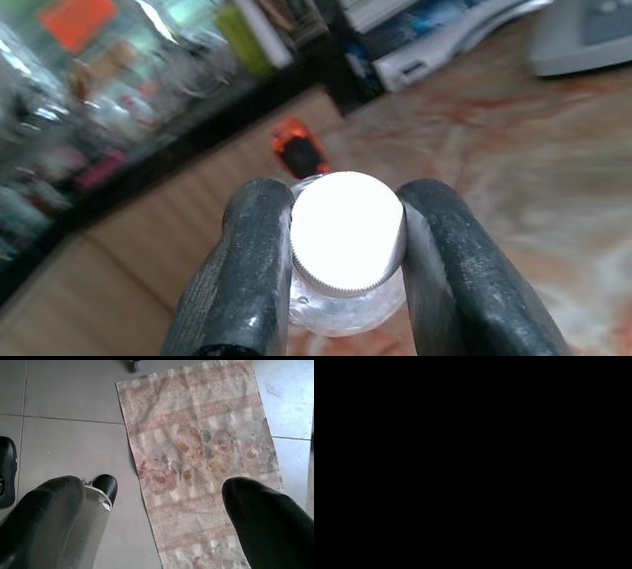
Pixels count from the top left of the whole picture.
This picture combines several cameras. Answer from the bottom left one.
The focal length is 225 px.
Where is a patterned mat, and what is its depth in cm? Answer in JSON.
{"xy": [197, 469], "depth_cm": 63.3}
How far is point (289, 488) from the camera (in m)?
0.640
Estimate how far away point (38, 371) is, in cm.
62.4
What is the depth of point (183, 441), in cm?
63.2
